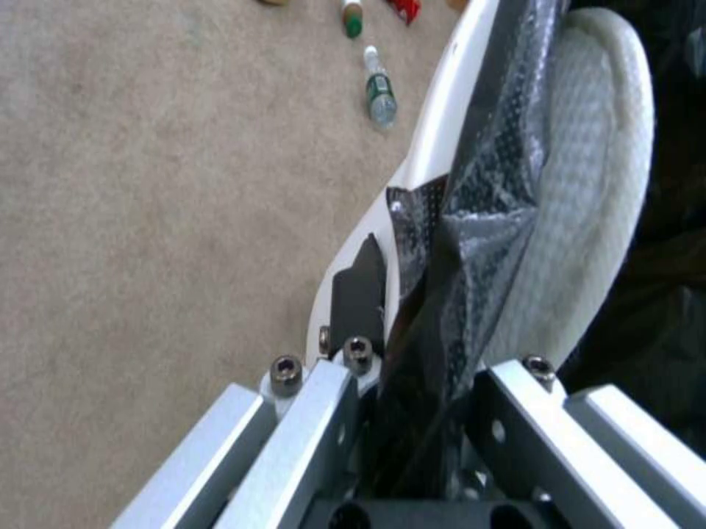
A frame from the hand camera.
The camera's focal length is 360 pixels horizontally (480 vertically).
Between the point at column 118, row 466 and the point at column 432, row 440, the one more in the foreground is the point at column 432, row 440.
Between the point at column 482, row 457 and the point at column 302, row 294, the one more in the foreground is the point at column 482, row 457.
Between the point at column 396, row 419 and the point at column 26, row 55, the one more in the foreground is the point at column 396, row 419.
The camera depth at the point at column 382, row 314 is 11.0 cm.
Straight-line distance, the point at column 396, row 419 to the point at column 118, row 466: 42.0 cm.
